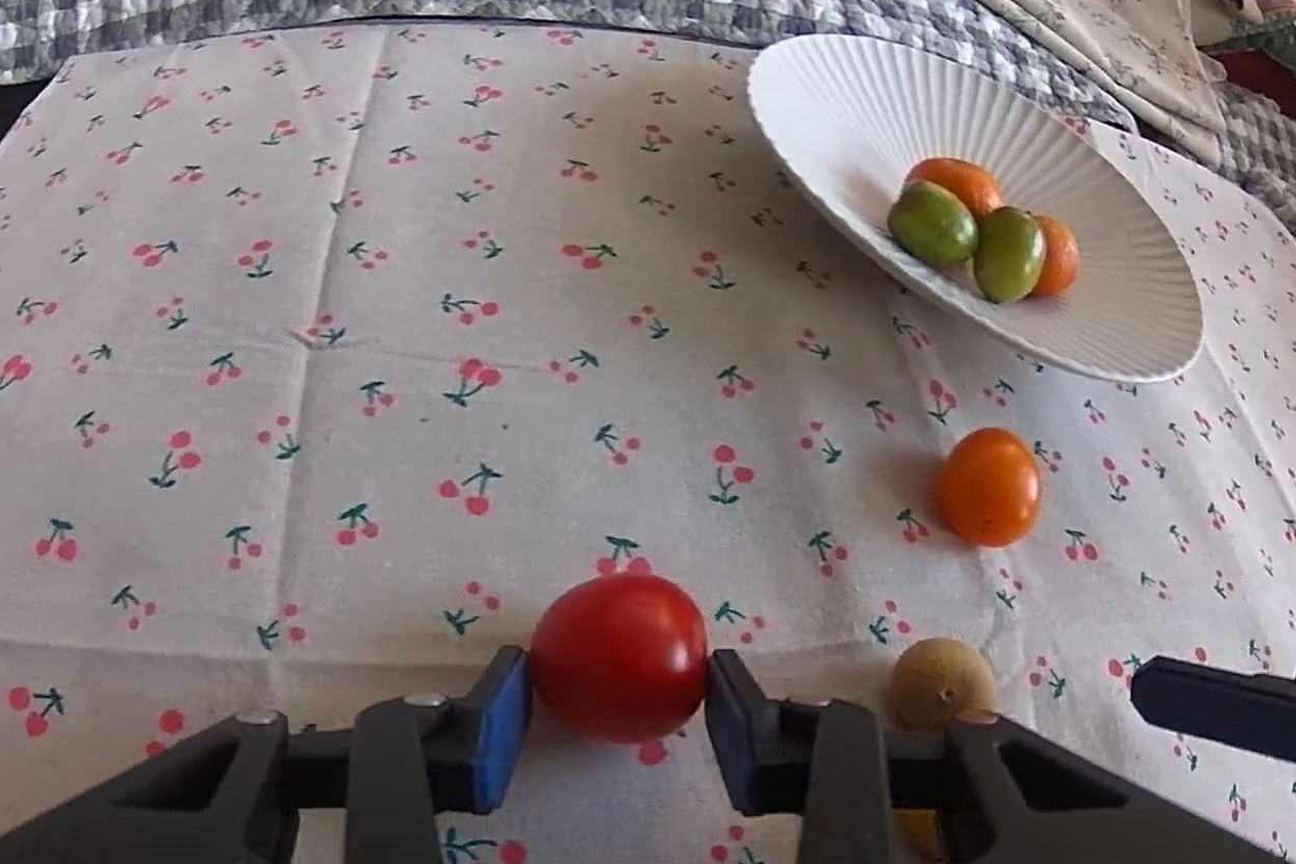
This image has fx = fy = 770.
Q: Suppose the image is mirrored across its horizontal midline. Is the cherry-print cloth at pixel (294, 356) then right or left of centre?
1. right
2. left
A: 2. left
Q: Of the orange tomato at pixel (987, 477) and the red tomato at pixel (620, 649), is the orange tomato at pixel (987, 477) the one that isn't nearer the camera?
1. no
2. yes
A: 2. yes
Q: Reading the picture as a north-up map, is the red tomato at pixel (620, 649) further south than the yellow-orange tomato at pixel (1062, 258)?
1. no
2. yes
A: 2. yes
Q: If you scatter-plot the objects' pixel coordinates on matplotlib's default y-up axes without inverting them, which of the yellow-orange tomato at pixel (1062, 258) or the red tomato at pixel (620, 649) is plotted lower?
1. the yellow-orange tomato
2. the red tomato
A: 1. the yellow-orange tomato
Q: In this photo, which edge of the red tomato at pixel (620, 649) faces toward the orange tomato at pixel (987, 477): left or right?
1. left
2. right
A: 2. right
